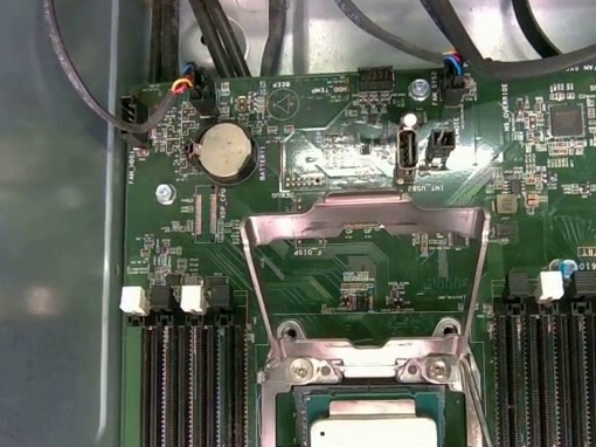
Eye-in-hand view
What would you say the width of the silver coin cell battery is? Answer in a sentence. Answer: Edge to edge, the silver coin cell battery spans 2.3 centimeters.
